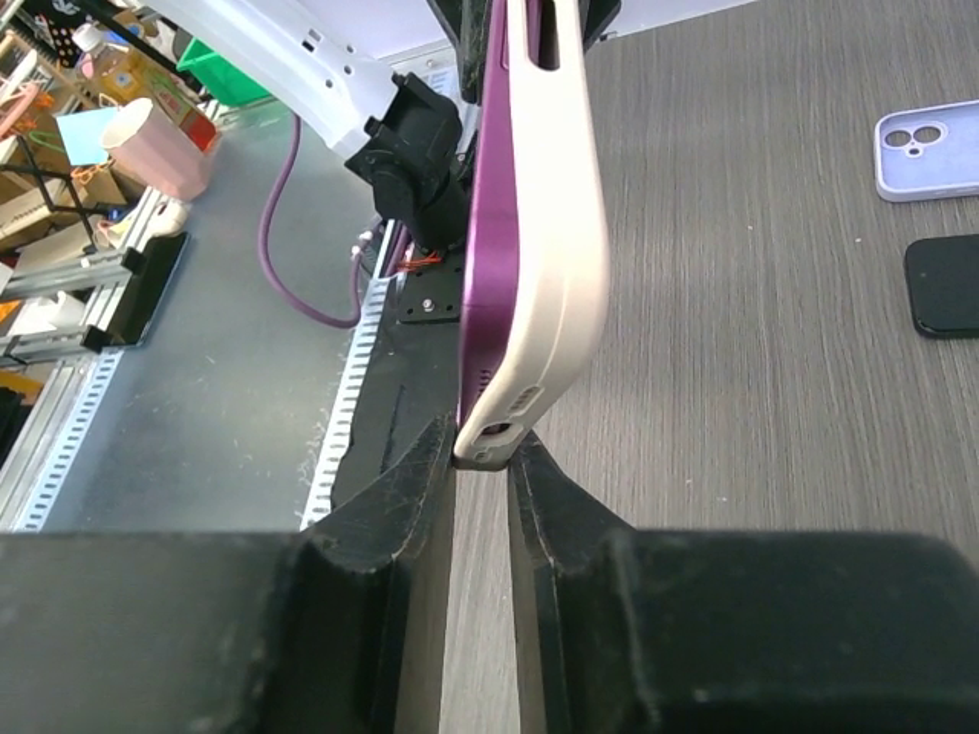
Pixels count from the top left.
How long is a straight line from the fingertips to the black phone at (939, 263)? Estimated at 37.5 cm.
